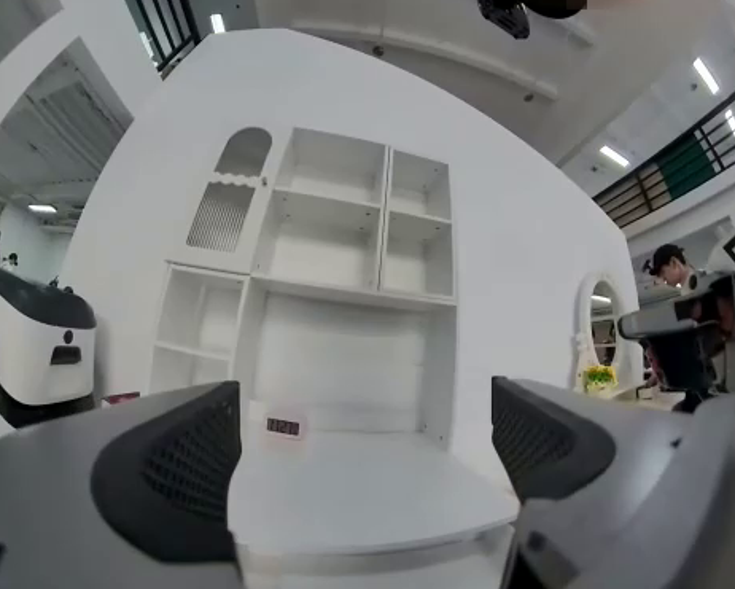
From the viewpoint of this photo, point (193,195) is 67.9 centimeters away.
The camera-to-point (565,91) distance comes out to 299.0 centimeters.
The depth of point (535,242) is 121.1 centimeters.
